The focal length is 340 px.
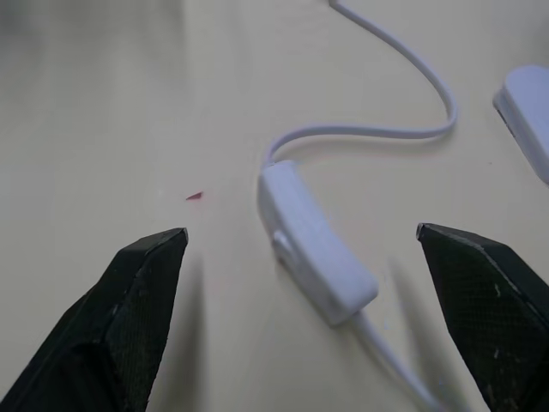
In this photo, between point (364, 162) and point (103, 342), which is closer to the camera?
point (103, 342)

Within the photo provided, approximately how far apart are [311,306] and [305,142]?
0.256 ft

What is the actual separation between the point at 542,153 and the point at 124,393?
21.9 centimetres

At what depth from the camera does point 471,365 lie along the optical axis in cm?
7.6

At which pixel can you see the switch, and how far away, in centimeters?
(316, 252), 10.9 centimeters

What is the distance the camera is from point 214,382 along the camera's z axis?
0.348 feet

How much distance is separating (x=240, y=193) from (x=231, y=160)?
1.8cm

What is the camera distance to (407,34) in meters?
0.23

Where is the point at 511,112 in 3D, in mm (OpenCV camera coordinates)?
(142, -54, 196)

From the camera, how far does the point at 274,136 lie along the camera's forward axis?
162 millimetres

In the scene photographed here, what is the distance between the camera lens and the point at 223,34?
201 millimetres

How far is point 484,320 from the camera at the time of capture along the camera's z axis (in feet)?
0.23

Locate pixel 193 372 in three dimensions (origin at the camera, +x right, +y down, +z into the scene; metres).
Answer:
(-0.024, 0.053, 0.107)

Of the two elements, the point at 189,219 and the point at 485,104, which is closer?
the point at 189,219

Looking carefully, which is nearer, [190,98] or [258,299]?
[258,299]

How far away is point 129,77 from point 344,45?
132 mm

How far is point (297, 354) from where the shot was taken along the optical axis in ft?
0.37

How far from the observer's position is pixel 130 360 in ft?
0.21
